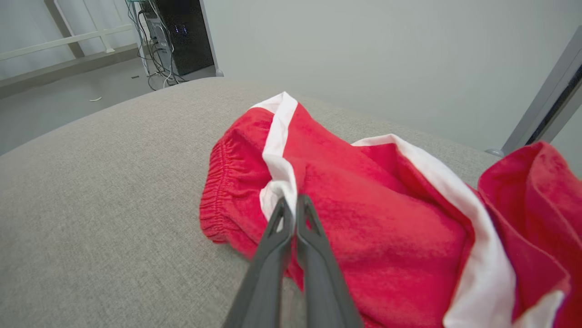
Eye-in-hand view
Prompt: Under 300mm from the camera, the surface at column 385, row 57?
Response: Nope.

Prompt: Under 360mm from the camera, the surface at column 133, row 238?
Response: Yep.

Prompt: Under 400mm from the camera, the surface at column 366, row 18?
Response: Nope.

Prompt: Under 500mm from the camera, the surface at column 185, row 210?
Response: Yep.

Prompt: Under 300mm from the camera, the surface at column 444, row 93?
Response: Nope.

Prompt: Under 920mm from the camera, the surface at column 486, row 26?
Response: Yep.

